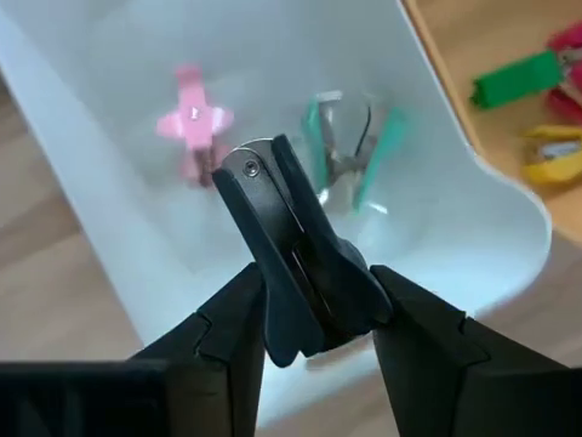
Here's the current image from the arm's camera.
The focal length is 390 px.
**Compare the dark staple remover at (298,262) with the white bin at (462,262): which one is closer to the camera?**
dark staple remover

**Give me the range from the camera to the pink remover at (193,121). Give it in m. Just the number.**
0.165

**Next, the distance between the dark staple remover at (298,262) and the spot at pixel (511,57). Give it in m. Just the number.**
0.192

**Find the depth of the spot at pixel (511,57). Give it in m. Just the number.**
0.212

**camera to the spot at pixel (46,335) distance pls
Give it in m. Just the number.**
0.201

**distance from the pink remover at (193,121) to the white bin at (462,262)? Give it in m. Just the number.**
0.123

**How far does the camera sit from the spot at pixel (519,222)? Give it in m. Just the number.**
0.140

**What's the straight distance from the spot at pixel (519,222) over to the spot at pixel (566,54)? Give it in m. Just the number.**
0.121

